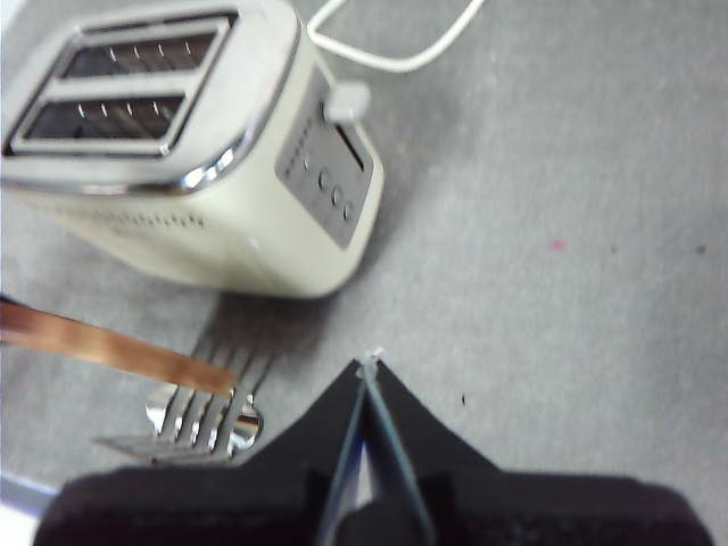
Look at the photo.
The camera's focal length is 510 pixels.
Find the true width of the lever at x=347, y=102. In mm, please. My estimate is 30 millimetres.
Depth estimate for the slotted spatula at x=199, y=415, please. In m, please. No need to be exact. Close to 0.42 metres.
